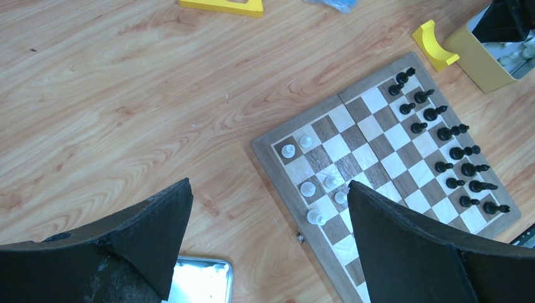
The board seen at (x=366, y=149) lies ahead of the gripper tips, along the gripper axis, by 0.164 meters.
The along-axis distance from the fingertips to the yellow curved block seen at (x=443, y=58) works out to 0.301 meters.
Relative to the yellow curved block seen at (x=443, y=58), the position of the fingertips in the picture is lower.
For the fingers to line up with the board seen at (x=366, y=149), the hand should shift 0.133 meters right.
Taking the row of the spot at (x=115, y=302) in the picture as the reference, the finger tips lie above it.
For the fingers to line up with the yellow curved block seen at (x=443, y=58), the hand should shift 0.267 meters right.
